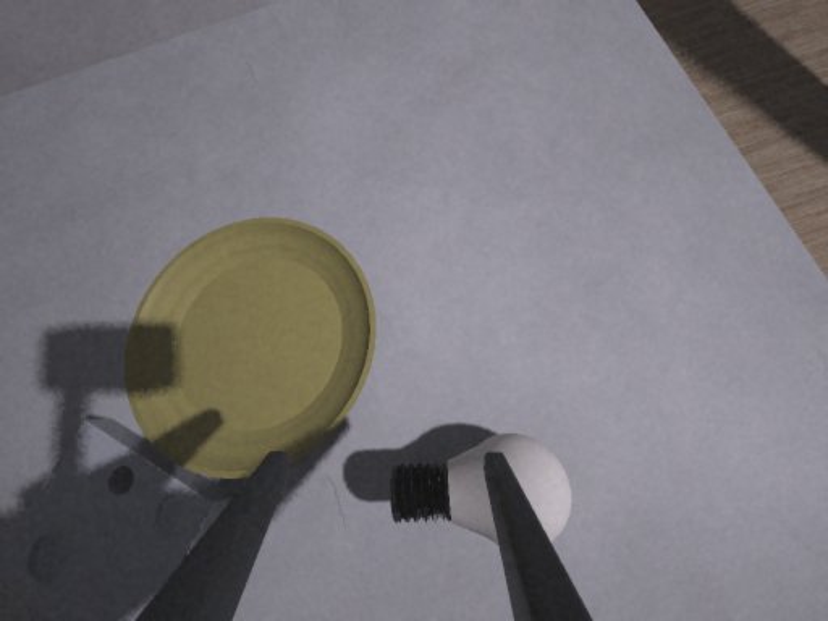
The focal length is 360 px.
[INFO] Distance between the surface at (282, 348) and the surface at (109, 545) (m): 0.128
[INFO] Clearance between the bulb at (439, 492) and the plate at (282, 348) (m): 0.036
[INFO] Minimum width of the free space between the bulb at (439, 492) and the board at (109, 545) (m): 0.095
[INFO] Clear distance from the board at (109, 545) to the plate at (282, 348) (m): 0.005
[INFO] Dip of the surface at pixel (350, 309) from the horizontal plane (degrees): 26
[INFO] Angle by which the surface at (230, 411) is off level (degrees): 0
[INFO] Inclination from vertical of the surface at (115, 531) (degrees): 90
